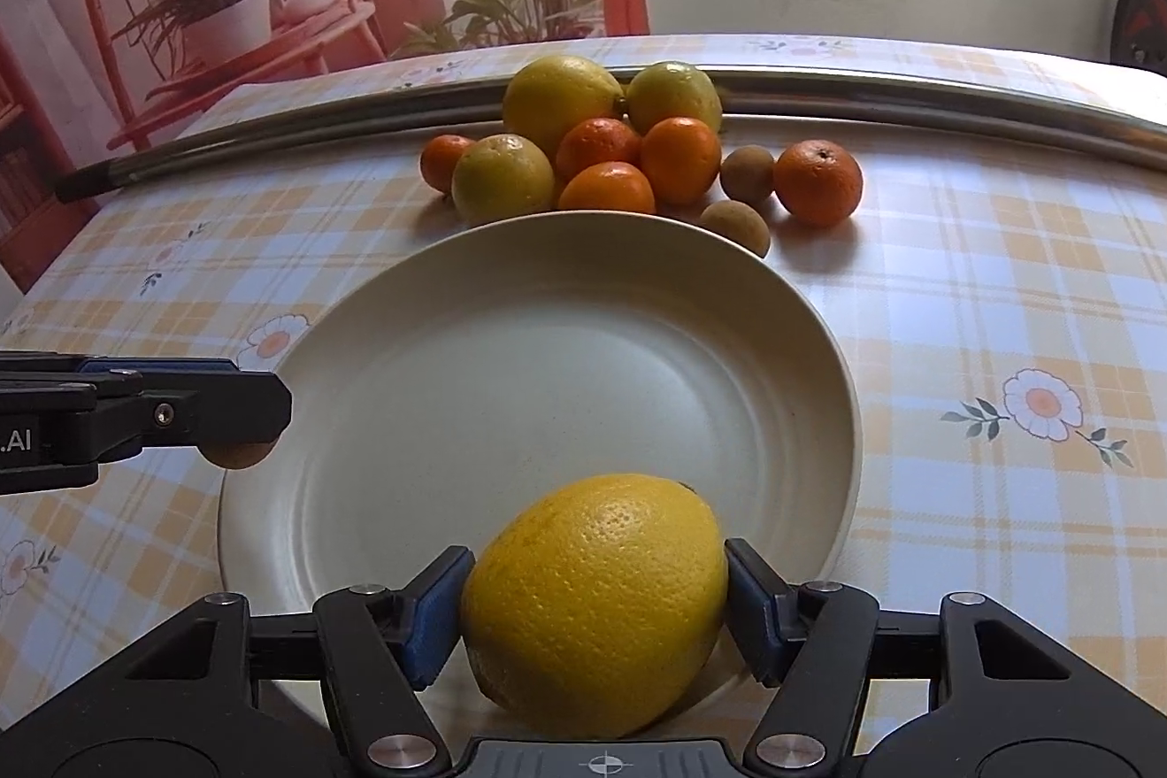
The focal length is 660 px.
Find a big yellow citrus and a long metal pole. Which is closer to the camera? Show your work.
Big yellow citrus: at (598, 604), depth ≈ 10.4 cm
Long metal pole: at (894, 90), depth ≈ 28.2 cm
Depths: 10.4 < 28.2
Closer: big yellow citrus
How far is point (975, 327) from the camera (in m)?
0.210
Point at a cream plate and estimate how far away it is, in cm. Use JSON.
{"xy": [558, 334], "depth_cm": 23.6}
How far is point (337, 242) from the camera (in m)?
0.314
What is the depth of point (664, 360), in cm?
22.0
